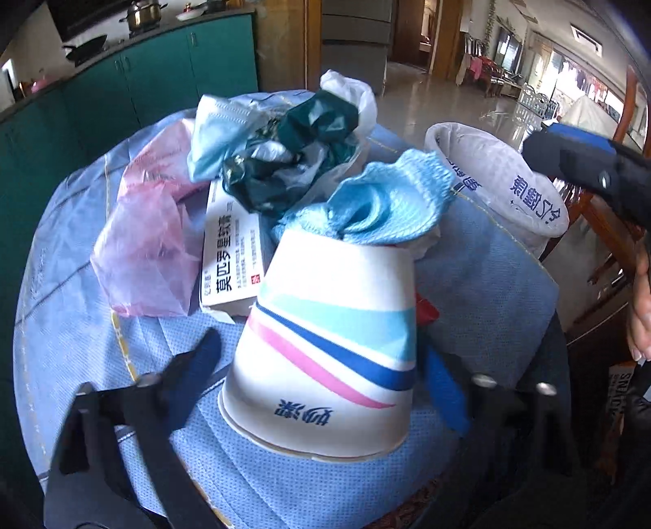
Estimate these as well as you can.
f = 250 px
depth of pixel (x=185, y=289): 13.8 cm
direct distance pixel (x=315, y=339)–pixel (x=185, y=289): 9.9 cm
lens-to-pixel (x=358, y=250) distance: 7.5 cm
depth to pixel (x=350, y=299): 7.7 cm
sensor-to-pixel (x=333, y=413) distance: 7.8 cm
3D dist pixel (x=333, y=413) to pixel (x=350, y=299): 4.3 cm
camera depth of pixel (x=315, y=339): 8.0 cm
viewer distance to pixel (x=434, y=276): 16.3 cm
